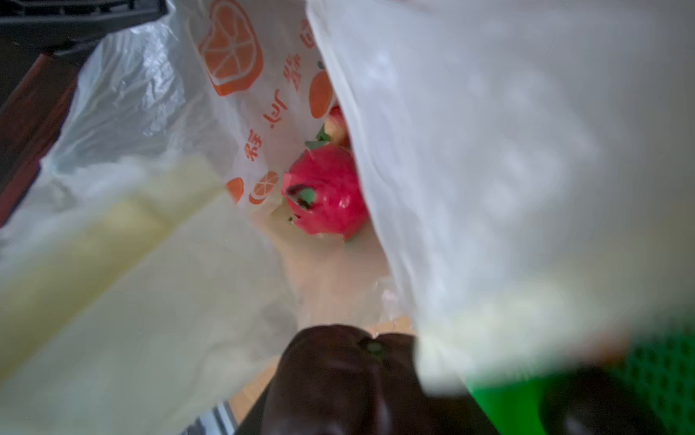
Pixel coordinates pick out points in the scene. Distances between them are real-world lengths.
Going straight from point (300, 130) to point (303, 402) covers 0.250 m.
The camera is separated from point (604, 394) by 0.145 m.
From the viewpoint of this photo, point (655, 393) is 0.159 m away.
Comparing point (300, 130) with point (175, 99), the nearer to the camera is point (175, 99).
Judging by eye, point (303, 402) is 0.063 m from the camera.
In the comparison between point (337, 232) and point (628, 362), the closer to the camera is point (628, 362).
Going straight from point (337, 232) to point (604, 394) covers 0.223 m.
